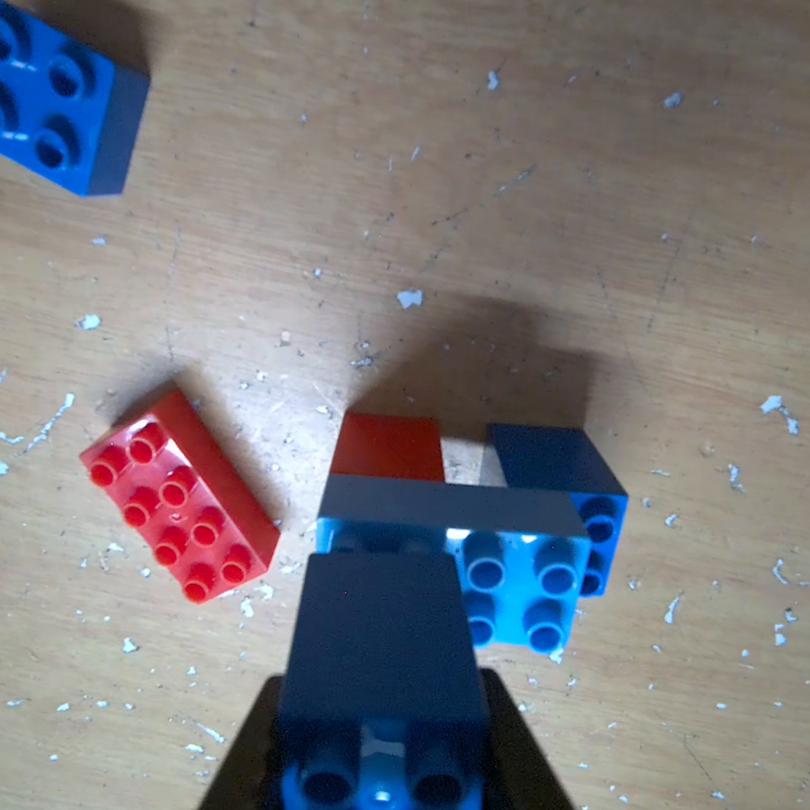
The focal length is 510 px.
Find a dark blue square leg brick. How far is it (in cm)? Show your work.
Location: (57, 105)
Endpoints: (17, 162), (80, 44)
Size in pixels = sqrt((80 - 17)**2 + (162 - 44)**2) = 134 px
True size ~ 3.2 cm
Distance = focal length * true size / size in pixels = 510 * 3.2 / 134 = 12.2 cm
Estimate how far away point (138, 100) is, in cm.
13.9
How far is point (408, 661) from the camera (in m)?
0.079
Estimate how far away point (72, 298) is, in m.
0.164
